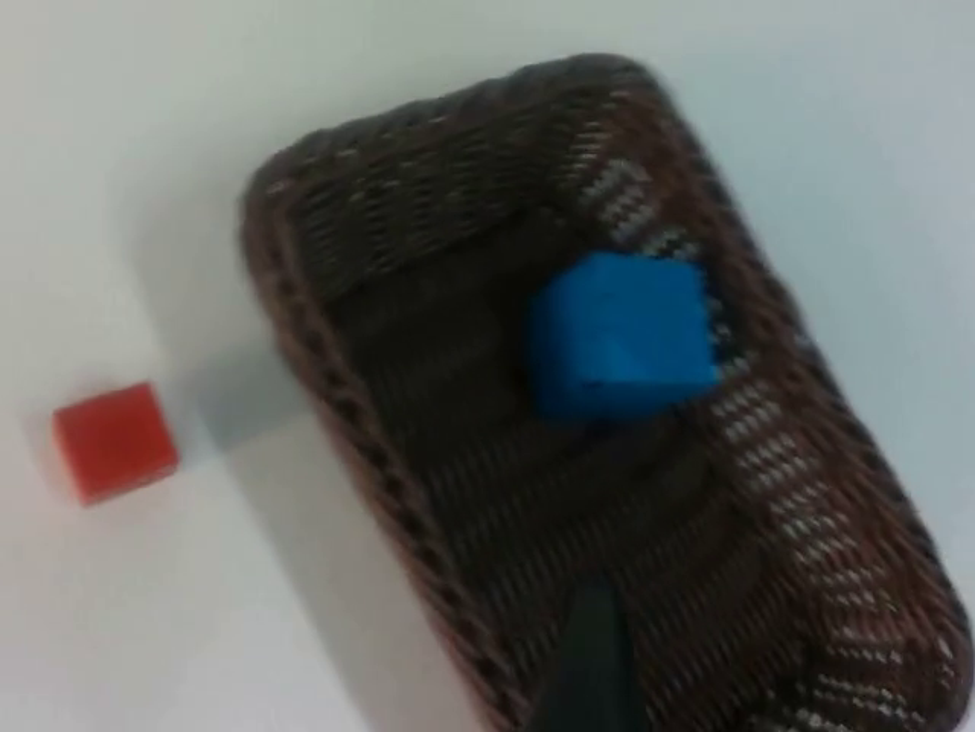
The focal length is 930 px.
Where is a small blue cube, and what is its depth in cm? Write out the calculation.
Location: (617, 327)
Edges: (529, 335), (707, 335)
Apparent size = 707 - 529 = 178 px
True size ≈ 6.7 cm
Depth = focal length * true size / apparent size = 930 * 6.7 / 178 = 35.0 cm
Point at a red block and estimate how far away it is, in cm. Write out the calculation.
Location: (113, 438)
Edges: (98, 397), (132, 487)
Apparent size = sqrt((132 - 98)^2 + (487 - 397)^2) = 96 px
True size ≈ 3.0 cm
Depth = focal length * true size / apparent size = 930 * 3.0 / 96 = 29.1 cm
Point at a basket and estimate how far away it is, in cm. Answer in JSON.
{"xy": [759, 540], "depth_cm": 39.4}
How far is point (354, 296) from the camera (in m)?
0.349
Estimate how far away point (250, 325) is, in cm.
34.8
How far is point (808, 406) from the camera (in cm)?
36.3
